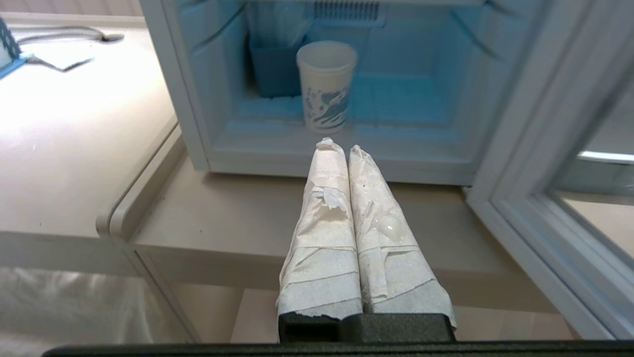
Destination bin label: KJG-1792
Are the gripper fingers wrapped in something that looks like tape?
Yes, whitish tape.

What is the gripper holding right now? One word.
Nothing

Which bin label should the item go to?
It should go to the bin labeled KJG-1792.

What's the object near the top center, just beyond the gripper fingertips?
It's a white cup with a blue-grey pattern on it.

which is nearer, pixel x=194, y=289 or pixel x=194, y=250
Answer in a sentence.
Between pixel x=194, y=289 and pixel x=194, y=250, the one that comes first in depth is pixel x=194, y=250.

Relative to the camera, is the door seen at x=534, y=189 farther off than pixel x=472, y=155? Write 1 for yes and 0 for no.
0

